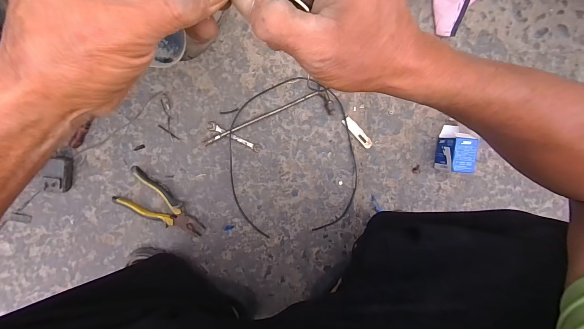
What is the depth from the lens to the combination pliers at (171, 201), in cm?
61.4
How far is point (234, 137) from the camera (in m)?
0.613
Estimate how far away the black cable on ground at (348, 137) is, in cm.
62.6
